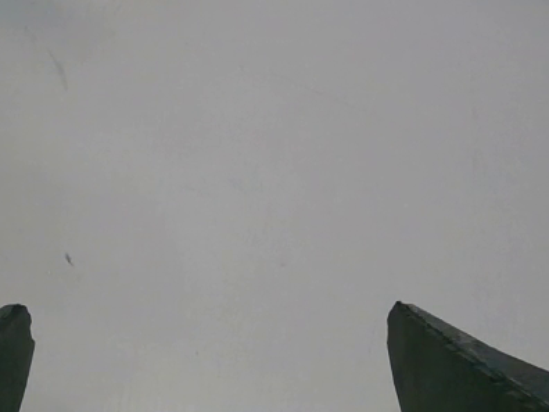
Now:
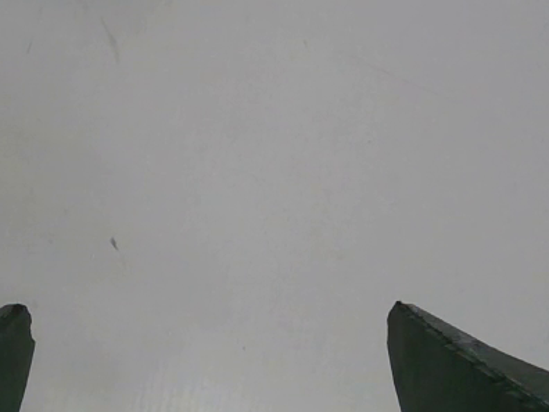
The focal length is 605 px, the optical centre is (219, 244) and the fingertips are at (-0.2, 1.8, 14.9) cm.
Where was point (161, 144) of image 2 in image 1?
[110, 165]
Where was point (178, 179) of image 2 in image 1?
[127, 196]
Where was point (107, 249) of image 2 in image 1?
[62, 264]
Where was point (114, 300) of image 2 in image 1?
[70, 313]
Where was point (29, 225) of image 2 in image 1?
out of view
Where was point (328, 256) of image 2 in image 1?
[273, 263]
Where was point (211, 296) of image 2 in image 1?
[164, 305]
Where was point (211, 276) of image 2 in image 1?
[163, 287]
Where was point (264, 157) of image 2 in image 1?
[207, 173]
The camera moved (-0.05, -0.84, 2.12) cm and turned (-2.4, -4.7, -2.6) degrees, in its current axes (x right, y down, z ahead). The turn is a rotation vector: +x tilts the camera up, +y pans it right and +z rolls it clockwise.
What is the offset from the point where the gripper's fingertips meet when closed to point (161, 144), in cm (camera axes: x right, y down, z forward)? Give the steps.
Same point in image 1: (110, 165)
Lens distortion: small
With the camera's turn undone = (110, 165) rotated by (2.4, 4.7, 2.6) degrees = (164, 136)
Disparity in y = 136 − 144 = -8 px, too small to triangulate
Depth ≈ 34.0 cm
Right of the camera = (x − centre x) × depth / focal length = (161 − 219) × 34.0 / 605 = -3.3 cm
Down from the camera = (y − centre y) × depth / focal length = (144 − 244) × 34.0 / 605 = -5.6 cm
Offset = (right, down, depth) − fingertips = (-3.3, -5.6, 34.0) − (-0.2, 1.8, 14.9) = (-3.1, -7.4, 19.1) cm
If I closed now, would that point be between the fingertips? no
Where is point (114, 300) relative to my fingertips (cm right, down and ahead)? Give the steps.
Same point in image 1: (70, 313)
Lens distortion: small
With the camera's turn undone = (70, 313) rotated by (2.4, 4.7, 2.6) degrees = (120, 281)
Disparity in y = 281 − 300 = -19 px
Pixels from centre = 281 − 244 = 37 px
Depth = (focal length × move down − pixels from centre × move ahead) / disparity = (605 × (-0.84) − 37 × 2.12) / (-19) = (-508.2 − 78.44) / (-19) = -586.64 / (-19) = 30.9 cm
Right of the camera = (x − centre x) × depth / focal length = (114 − 219) × 30.9 / 605 = -5.4 cm
Down from the camera = (y − centre y) × depth / focal length = (300 − 244) × 30.9 / 605 = 2.9 cm
Offset = (right, down, depth) − fingertips = (-5.4, 2.9, 30.9) − (-0.2, 1.8, 14.9) = (-5.2, 1.1, 16.0) cm
If I closed now, would that point be between the fingertips? no
